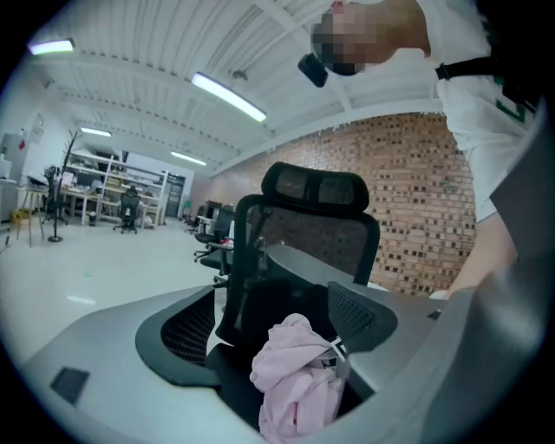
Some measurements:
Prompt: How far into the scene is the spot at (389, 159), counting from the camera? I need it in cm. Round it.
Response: 107 centimeters

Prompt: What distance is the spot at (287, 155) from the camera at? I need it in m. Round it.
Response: 2.17 meters

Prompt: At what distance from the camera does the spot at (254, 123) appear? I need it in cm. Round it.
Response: 240 centimeters

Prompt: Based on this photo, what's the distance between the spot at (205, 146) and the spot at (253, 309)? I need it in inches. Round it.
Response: 178 inches

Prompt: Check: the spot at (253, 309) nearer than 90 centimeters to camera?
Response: Yes

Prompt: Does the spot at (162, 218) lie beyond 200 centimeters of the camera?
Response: Yes

